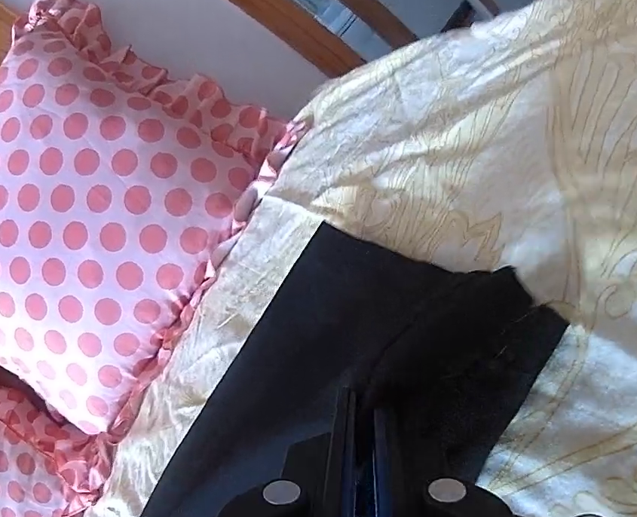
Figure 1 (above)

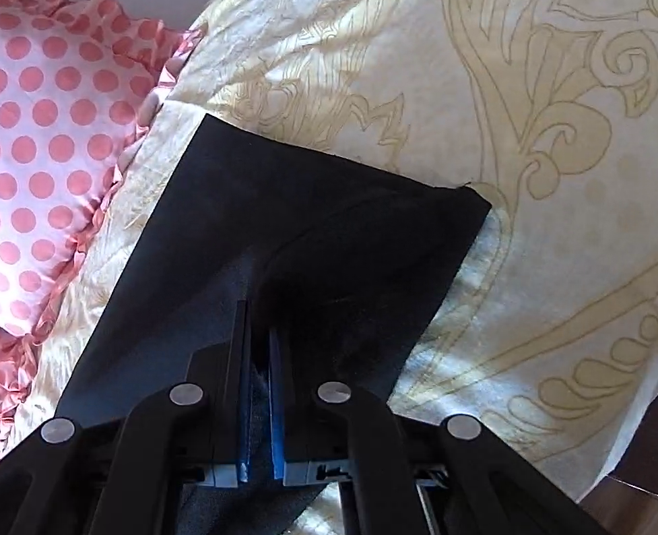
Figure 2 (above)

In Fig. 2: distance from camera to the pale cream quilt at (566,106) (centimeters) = 10
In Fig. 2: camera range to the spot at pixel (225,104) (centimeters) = 26
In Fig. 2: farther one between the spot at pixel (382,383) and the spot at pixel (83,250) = spot at pixel (83,250)
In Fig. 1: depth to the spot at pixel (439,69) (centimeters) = 31
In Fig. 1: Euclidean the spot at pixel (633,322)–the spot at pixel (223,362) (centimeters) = 27
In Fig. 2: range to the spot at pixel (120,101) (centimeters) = 38
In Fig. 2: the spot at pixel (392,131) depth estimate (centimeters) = 15
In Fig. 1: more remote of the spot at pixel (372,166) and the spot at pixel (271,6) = spot at pixel (271,6)
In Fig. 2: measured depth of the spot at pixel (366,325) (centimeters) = 12
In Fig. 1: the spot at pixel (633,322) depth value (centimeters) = 11
